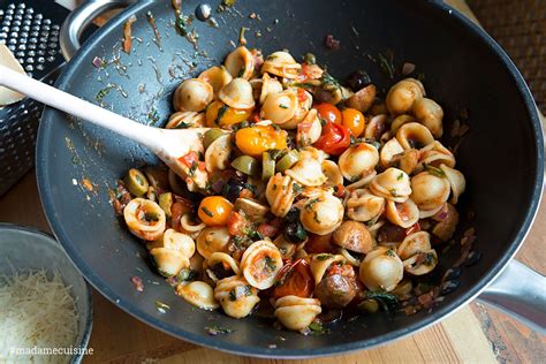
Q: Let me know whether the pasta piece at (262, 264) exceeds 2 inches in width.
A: No
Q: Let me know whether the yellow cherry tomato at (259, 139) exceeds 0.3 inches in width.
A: Yes
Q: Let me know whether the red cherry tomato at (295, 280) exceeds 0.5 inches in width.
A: Yes
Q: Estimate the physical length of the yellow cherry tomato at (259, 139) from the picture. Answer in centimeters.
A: I'd guess 2.8 centimeters.
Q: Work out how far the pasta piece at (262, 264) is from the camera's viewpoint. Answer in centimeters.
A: 48.4 centimeters or so.
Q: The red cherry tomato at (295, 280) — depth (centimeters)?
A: Maybe 48.0 centimeters.
